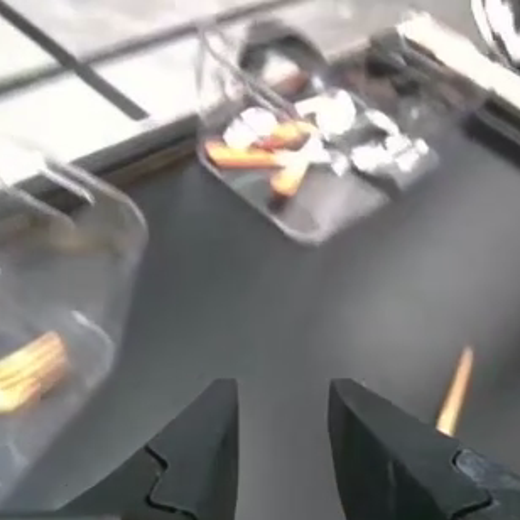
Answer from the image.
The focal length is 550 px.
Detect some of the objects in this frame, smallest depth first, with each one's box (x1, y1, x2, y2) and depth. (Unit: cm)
- wooden stick: [436, 346, 473, 436]; 35.7 cm
- orange handled utensil: [270, 160, 311, 198]; 47.1 cm
- orange handled utensil: [204, 142, 284, 169]; 47.5 cm
- orange handled utensil: [257, 122, 317, 150]; 50.5 cm
- clear plastic container: [198, 2, 485, 245]; 50.7 cm

